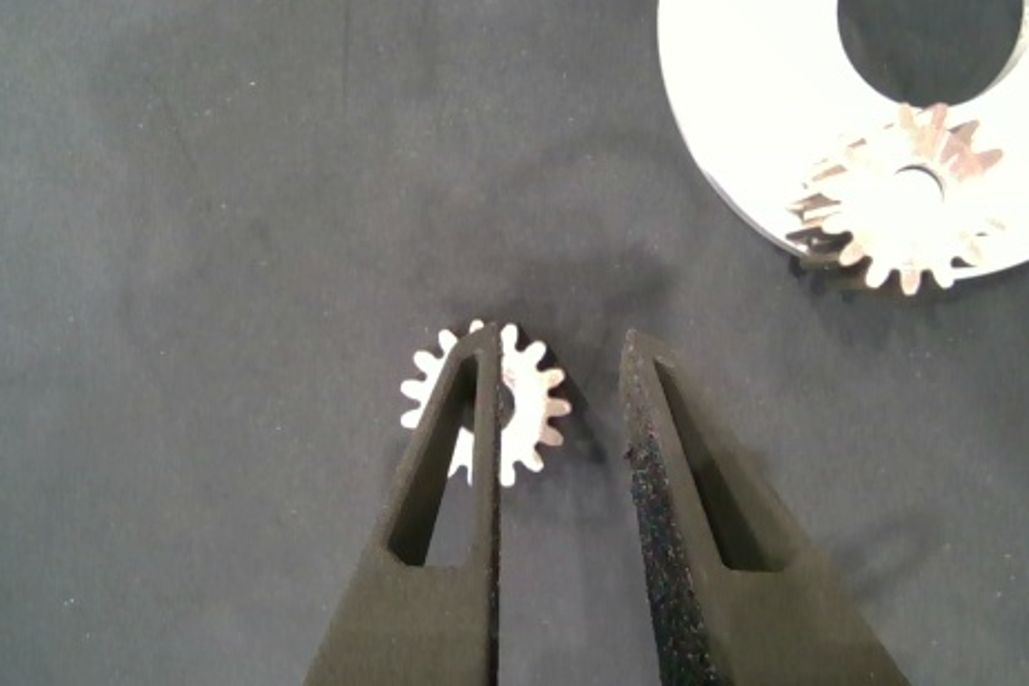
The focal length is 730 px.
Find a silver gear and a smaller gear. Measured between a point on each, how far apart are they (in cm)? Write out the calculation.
Silver gear: at (912, 232), depth ≈ 16.8 cm
Smaller gear: at (531, 381), depth ≈ 18.5 cm
Difference in the image plane ≈ 9.5 cm
Depth difference = 18.5 - 16.8 = 1.7 cm
Total distance = sqrt(difference in the image plane^2 + depth difference^2) = sqrt(9.5^2 + 1.7^2) = 9.7 cm
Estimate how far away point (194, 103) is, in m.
0.205
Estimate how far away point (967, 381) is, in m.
0.206
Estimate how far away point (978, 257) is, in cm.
18.9
